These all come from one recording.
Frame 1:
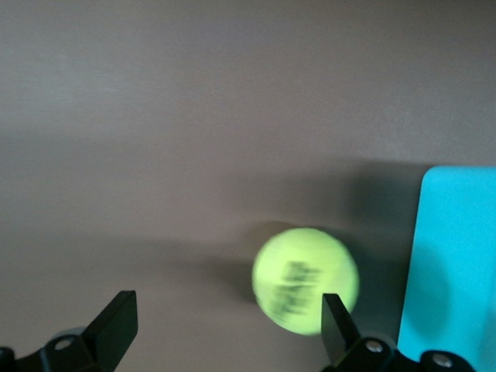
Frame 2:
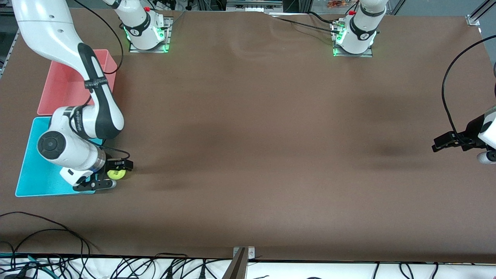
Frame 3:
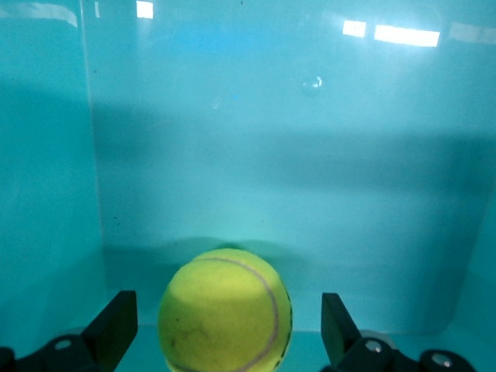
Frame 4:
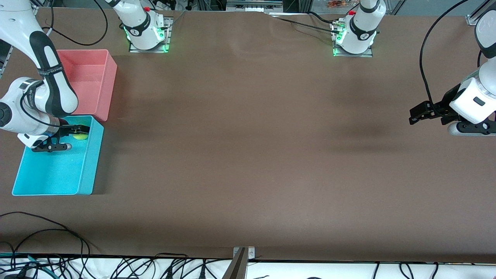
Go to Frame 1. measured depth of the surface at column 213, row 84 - 23.1 centimetres
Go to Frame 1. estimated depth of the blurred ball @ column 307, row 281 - 20.2 centimetres
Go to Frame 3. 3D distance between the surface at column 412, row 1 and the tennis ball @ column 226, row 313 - 16.4 centimetres
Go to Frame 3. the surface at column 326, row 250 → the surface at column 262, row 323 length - 6.0 centimetres
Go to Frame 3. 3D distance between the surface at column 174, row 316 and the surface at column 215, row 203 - 5.9 centimetres
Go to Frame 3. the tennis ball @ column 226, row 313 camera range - 13.9 centimetres
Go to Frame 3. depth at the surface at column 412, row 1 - 14.2 centimetres
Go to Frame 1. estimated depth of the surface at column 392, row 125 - 23.7 centimetres
